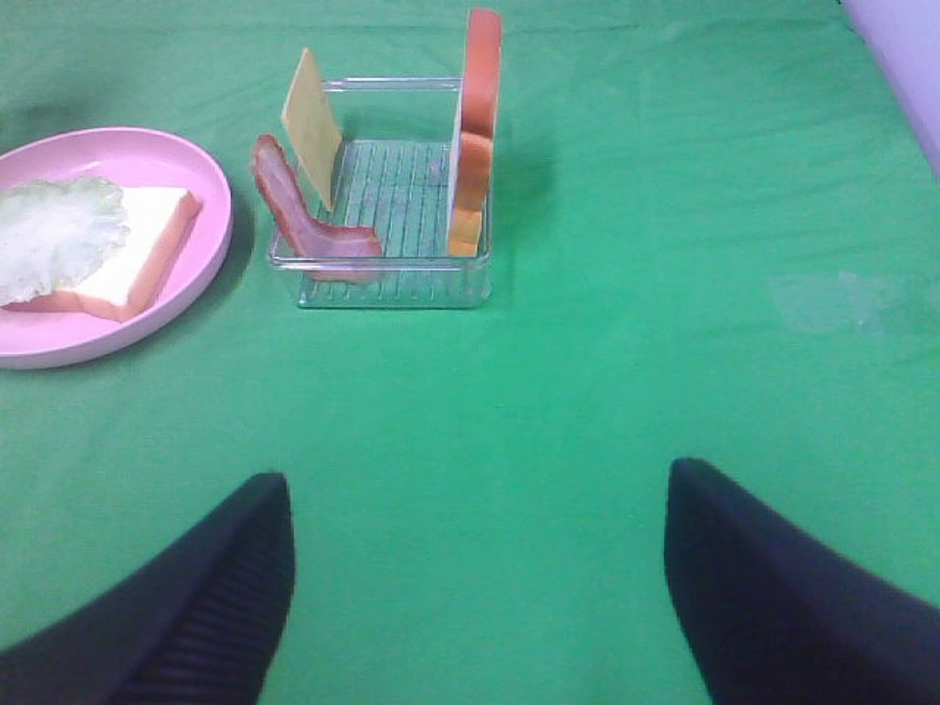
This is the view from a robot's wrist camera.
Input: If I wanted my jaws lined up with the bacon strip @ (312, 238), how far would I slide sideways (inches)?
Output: Left by 3.7 in
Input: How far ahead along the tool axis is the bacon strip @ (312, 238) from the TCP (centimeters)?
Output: ~35.9 cm
